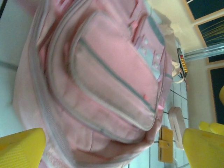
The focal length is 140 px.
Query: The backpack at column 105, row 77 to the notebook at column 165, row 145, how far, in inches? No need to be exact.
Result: It comes to 14 inches.
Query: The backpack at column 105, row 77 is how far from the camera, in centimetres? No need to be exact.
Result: That's 21 centimetres.
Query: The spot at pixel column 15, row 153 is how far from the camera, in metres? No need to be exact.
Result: 0.07 metres.
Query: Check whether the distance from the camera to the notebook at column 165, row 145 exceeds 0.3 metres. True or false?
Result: true
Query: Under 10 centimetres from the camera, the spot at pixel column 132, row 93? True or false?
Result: false
